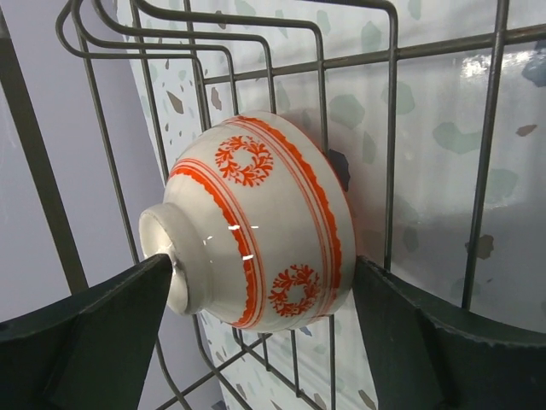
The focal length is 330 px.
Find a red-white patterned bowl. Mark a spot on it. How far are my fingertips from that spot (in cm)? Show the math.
Where the fingertips would meet: at (260, 262), depth ≈ 14.8 cm
Red-white patterned bowl: at (251, 222), depth ≈ 12.4 cm
Forward = object depth − fingertip depth = 12.4 − 14.8 = -2.4 cm
Right of the fingertips ≈ -0.2 cm
Down from the fingertips ≈ -1.9 cm
Total distance = √(forward² + right² + down²) = √((-2.4)² + (-0.2)² + (-1.9)²) = 3.1 cm
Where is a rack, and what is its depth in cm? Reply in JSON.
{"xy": [501, 38], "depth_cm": 9.7}
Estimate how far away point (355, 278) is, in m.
0.142
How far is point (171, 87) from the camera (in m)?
0.285
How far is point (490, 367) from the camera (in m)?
0.054
